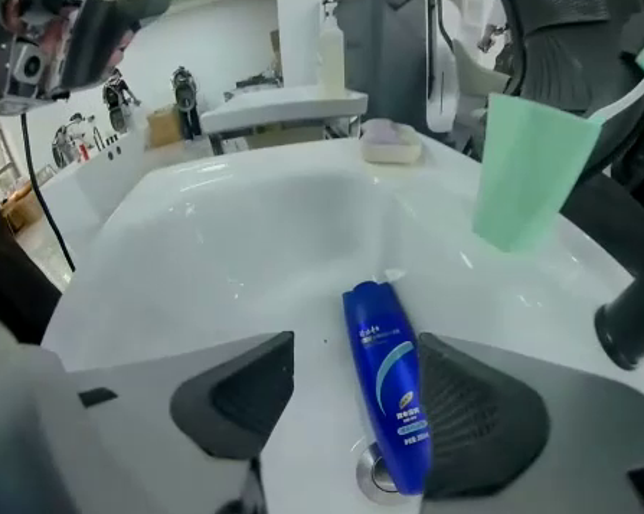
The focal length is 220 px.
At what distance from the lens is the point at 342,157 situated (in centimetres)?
24.1

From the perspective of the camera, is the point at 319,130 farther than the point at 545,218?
Yes

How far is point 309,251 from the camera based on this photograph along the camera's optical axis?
24.9 centimetres

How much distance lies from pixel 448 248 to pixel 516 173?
0.214 ft

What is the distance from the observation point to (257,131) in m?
0.552

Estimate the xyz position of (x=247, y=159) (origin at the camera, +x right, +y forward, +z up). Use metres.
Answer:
(-0.096, 0.253, 0.120)

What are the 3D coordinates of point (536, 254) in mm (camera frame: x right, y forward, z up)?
(145, 108, -2)

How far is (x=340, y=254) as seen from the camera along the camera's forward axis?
10.06 inches

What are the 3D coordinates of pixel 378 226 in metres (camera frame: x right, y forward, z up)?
(0.059, 0.224, 0.032)

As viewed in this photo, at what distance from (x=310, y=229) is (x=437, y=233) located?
13.7cm

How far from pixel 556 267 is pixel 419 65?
1169 millimetres

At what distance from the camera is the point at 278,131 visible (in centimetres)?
57.0

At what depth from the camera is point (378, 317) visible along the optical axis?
0.189m

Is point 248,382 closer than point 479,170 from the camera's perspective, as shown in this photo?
Yes

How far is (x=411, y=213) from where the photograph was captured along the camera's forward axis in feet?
0.541

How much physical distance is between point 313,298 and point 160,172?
26.1 centimetres

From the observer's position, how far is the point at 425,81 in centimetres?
79.9

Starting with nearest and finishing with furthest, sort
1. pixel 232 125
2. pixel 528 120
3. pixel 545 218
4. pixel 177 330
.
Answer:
1. pixel 528 120
2. pixel 545 218
3. pixel 177 330
4. pixel 232 125

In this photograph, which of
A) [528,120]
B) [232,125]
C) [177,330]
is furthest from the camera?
[232,125]

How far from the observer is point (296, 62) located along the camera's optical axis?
1066mm

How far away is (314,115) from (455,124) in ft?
3.427

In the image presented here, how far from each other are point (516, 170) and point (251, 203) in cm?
21.8

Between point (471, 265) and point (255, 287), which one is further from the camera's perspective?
point (255, 287)
